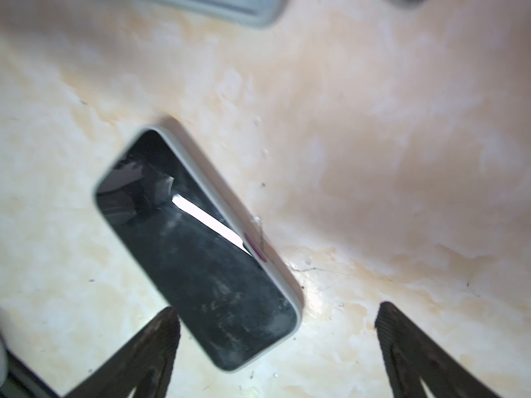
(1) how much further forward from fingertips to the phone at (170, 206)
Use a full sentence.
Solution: The along-axis distance from the fingertips to the phone at (170, 206) works out to 6.1 centimetres.
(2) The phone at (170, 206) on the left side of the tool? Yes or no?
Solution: yes
